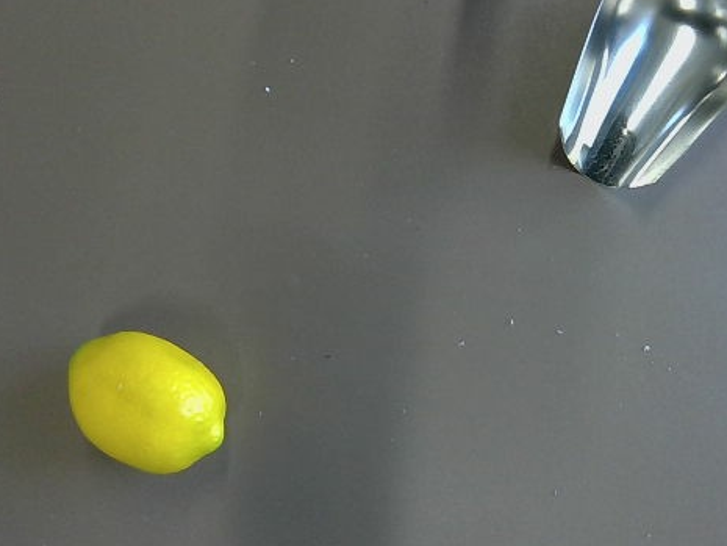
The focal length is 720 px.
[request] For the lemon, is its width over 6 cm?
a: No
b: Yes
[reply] b
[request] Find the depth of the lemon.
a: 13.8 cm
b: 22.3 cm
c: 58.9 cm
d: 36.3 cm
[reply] d
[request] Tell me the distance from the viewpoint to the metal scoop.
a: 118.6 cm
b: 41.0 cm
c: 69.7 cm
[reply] b
